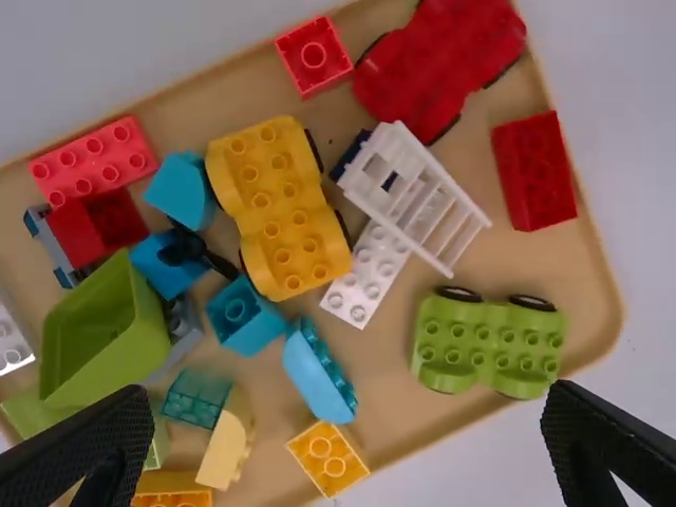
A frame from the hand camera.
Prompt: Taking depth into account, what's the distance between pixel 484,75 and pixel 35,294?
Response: around 293mm

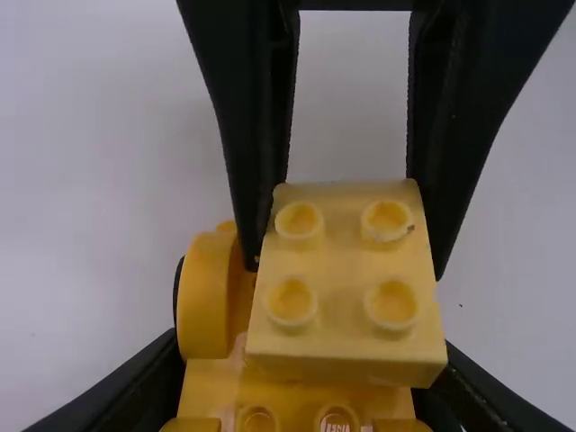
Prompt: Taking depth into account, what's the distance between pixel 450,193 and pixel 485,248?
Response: around 67mm

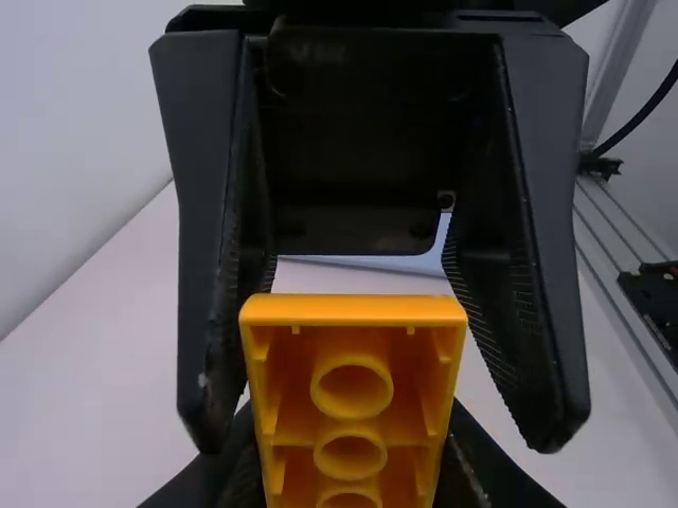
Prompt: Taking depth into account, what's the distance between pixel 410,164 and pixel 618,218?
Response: around 709mm

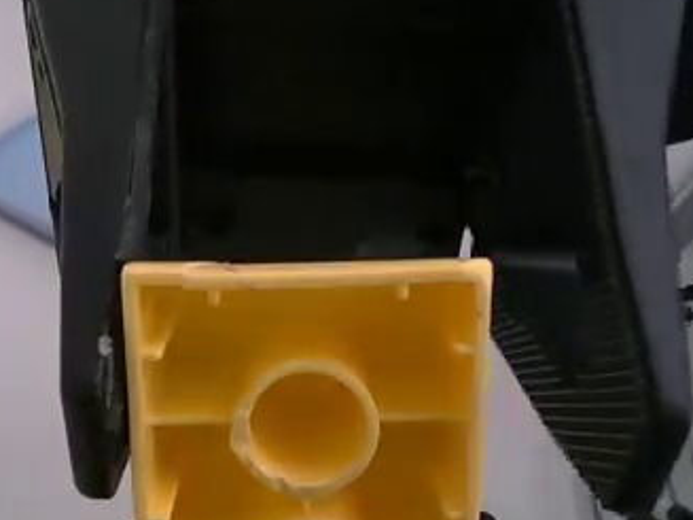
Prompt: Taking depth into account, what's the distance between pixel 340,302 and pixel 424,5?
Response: around 70mm

